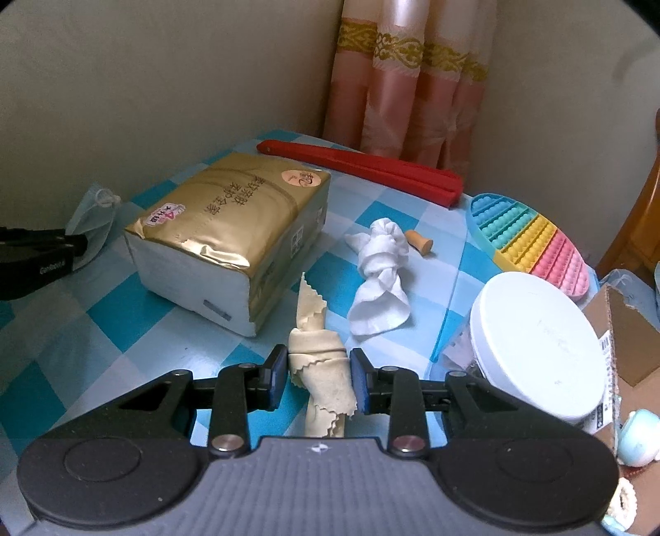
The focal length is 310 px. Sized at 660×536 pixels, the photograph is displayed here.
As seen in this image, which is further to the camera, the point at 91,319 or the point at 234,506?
the point at 91,319

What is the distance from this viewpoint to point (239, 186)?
7.69 inches

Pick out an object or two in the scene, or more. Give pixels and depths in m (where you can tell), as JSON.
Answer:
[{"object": "white-lidded jar", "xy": [540, 346], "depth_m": 0.121}, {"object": "knotted beige cloth", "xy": [320, 363], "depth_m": 0.136}, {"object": "cardboard box", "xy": [627, 342]}, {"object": "red folded fan", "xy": [363, 167], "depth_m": 0.357}, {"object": "rainbow pop toy", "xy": [532, 237], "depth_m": 0.318}, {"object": "gold tissue pack", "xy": [235, 235], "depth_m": 0.161}]

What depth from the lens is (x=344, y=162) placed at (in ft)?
1.187

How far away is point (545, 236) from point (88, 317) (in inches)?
19.70

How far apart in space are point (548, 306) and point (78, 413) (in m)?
0.281

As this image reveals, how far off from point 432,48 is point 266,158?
410mm

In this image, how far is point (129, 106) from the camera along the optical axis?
220mm

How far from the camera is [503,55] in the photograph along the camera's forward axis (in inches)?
24.34

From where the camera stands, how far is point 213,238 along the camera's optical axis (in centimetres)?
15.7

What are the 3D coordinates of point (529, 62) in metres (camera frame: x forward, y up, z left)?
(0.586, 0.668, -0.631)

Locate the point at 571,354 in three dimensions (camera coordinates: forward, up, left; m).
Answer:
(0.118, -0.038, -0.131)

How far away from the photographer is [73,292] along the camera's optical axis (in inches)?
7.25

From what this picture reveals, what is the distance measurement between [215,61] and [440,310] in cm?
36.1

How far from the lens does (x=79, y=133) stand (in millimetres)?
186

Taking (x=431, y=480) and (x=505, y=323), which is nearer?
(x=431, y=480)

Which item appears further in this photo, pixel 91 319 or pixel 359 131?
pixel 359 131

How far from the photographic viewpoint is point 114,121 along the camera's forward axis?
0.214 metres
